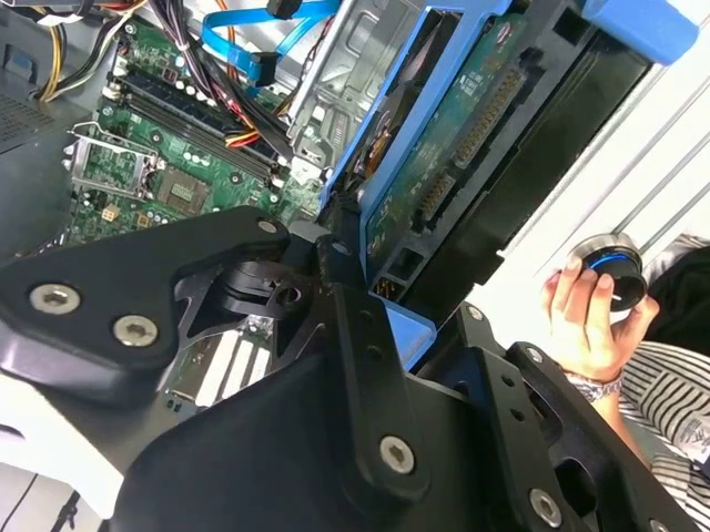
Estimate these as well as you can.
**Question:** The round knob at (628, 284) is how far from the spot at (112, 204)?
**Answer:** ~49.6cm

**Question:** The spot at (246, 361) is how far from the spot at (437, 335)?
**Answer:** ~38.3cm

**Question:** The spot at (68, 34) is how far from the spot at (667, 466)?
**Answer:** ~89.1cm

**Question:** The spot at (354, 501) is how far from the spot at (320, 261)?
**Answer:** ~6.3cm

